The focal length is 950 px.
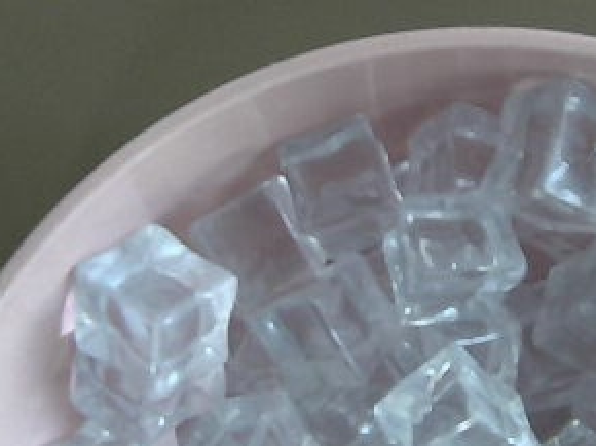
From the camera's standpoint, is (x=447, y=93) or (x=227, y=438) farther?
(x=227, y=438)

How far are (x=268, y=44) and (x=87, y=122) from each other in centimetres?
5.5

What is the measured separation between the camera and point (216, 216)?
19.2cm

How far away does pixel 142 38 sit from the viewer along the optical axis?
26.7 centimetres

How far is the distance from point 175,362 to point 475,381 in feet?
0.197

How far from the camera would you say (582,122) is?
0.551 ft

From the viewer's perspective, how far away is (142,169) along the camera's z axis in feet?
0.558

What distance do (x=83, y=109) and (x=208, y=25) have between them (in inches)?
1.65

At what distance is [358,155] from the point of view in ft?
0.636

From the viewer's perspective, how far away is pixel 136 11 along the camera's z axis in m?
0.268

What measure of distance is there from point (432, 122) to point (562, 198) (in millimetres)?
33

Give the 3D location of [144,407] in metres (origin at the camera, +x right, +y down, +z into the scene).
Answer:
(-0.030, 0.036, 0.195)

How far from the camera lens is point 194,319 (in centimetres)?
18.3

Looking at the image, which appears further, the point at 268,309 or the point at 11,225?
the point at 11,225

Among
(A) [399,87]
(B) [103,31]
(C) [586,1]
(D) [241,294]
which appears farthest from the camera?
(B) [103,31]

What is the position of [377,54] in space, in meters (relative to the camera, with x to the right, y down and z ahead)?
(0.013, -0.028, 0.158)

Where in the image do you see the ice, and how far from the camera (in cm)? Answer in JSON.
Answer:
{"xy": [481, 412], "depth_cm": 19.4}

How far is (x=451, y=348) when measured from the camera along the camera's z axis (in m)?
0.195
